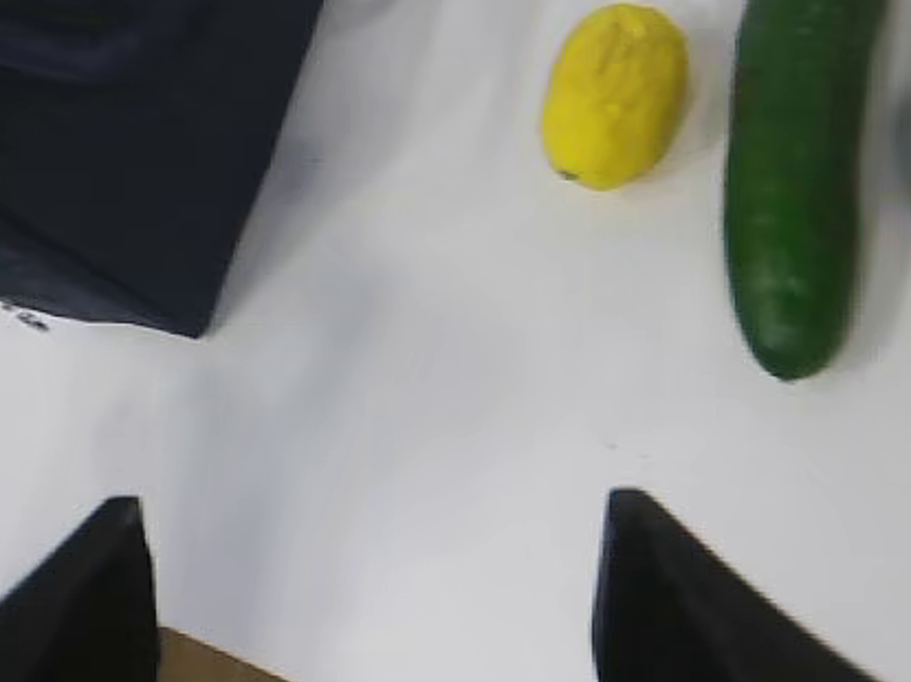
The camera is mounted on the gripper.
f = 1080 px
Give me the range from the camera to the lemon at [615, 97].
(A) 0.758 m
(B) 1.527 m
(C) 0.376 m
(C) 0.376 m
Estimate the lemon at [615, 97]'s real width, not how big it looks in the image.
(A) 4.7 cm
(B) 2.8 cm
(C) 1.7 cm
(A) 4.7 cm
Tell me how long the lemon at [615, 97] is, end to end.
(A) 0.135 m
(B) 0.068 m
(B) 0.068 m
